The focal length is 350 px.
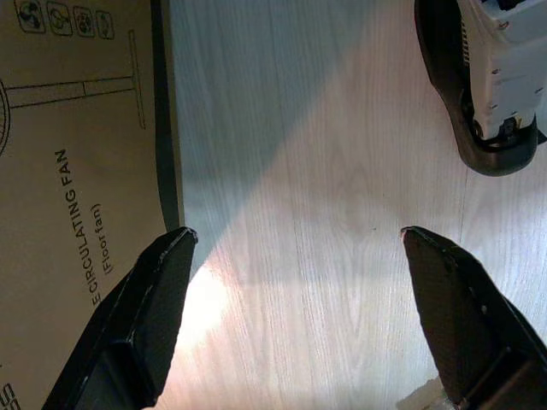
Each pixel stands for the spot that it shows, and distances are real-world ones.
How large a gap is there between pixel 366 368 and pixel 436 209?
283mm

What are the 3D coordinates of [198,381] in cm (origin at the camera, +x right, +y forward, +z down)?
(-13.2, 58.9, 29.9)

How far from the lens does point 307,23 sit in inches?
13.23

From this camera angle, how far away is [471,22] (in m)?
0.215

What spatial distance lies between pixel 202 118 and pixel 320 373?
16.95 inches

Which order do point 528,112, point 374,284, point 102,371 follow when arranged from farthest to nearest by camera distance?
point 374,284
point 528,112
point 102,371

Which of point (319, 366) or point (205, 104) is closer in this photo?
point (205, 104)

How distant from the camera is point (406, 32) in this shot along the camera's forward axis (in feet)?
1.080

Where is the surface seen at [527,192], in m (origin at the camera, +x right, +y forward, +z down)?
(0.279, 0.384, -0.015)

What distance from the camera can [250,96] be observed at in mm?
371

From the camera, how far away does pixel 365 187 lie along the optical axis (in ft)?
1.327

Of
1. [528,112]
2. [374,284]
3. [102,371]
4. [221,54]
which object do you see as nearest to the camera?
[102,371]

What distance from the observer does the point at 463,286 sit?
7.7 cm

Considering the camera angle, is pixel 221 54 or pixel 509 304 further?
pixel 221 54

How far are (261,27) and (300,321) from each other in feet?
1.277

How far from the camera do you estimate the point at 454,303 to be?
0.081 metres

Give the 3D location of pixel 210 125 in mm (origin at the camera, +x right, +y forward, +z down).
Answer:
(-74, 391, -91)

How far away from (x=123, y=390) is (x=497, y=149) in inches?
13.82

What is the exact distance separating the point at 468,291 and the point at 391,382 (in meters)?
0.550

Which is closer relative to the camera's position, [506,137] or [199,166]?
[506,137]

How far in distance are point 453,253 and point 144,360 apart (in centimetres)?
7.4

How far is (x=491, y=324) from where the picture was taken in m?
0.069

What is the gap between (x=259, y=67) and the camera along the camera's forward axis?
0.358 m
